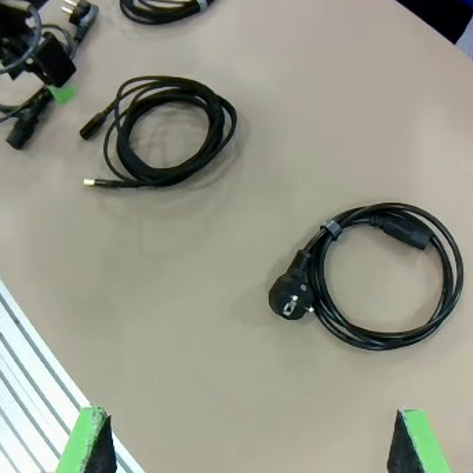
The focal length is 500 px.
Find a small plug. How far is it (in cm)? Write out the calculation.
Location: (291, 295)
Edge pixels: (272, 285), (309, 285)
Span in the image = 309 - 272 = 37 px
True span ~ 3.3 cm
Distance = focal length * true span / span in the image = 500 * 3.3 / 37 = 44.6 cm
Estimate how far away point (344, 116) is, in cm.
51.9
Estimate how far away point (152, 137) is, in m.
0.519
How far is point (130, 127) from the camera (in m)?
0.513
